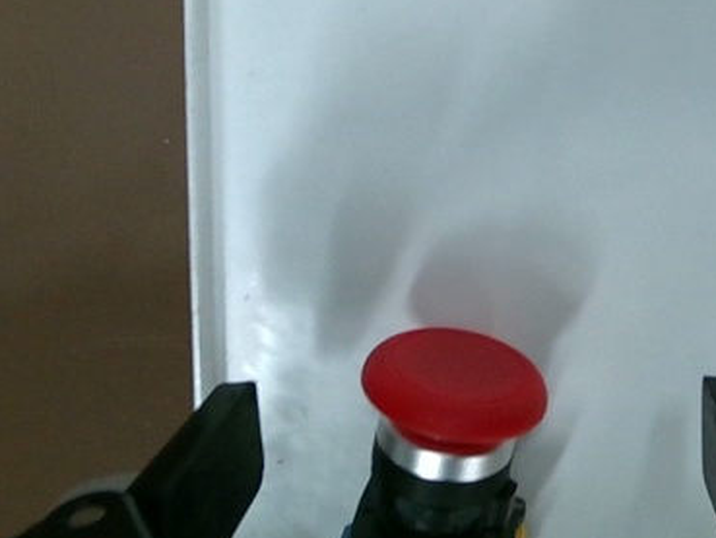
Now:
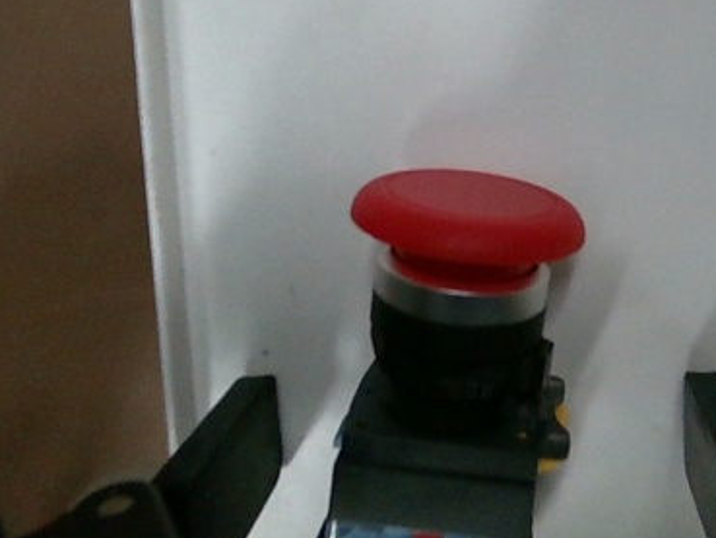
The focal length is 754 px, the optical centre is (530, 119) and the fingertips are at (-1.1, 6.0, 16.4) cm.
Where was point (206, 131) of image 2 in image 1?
[241, 281]
